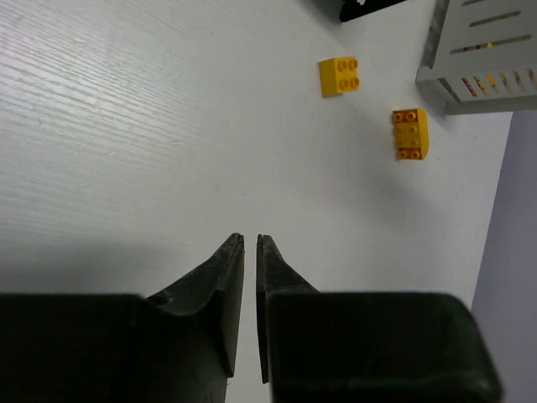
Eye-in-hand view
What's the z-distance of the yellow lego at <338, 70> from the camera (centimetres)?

~30 cm

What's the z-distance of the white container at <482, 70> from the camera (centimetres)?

~36 cm

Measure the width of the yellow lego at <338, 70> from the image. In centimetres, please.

~4 cm

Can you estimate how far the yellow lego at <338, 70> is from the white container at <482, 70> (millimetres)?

~187 mm

